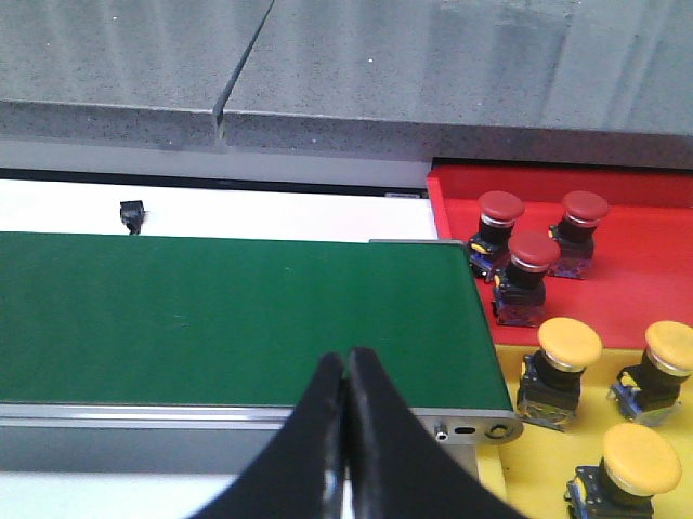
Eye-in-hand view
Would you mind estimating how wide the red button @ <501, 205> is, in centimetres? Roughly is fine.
Maybe 4 centimetres.
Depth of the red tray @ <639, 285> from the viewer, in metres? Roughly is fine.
I'd say 0.49 metres.
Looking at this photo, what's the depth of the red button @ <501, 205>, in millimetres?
Around 447 millimetres.
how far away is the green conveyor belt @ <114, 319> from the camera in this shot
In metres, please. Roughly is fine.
0.34 metres.
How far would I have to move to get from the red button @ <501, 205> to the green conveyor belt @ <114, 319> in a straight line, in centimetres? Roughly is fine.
They're about 31 centimetres apart.
